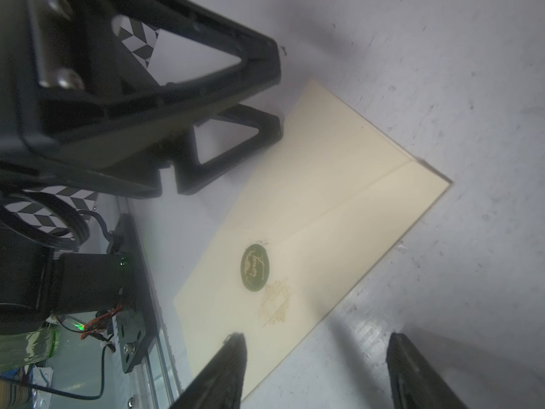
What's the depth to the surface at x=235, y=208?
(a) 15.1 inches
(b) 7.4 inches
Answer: (b)
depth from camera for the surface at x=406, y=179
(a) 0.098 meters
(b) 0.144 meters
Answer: (a)
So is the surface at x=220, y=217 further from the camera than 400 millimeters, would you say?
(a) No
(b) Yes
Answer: (a)
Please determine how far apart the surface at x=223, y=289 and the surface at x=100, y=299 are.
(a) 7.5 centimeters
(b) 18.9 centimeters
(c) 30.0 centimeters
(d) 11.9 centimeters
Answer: (b)
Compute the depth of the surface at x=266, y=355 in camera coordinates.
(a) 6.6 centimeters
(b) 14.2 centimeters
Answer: (b)
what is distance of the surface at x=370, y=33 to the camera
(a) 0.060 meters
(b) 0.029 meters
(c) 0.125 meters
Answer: (c)
